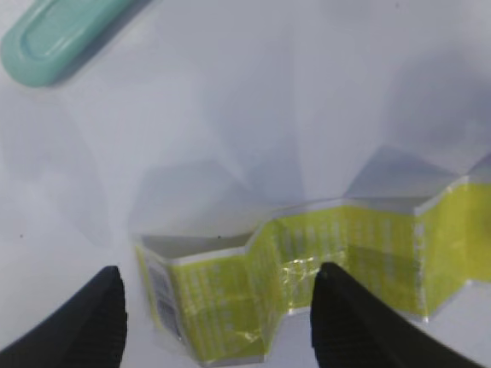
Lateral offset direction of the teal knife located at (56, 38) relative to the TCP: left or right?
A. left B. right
A.
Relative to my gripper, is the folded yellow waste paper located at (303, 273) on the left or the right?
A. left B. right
B.
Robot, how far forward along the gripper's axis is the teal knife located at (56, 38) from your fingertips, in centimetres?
1.4cm
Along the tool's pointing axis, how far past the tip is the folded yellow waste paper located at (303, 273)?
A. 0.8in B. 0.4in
B.
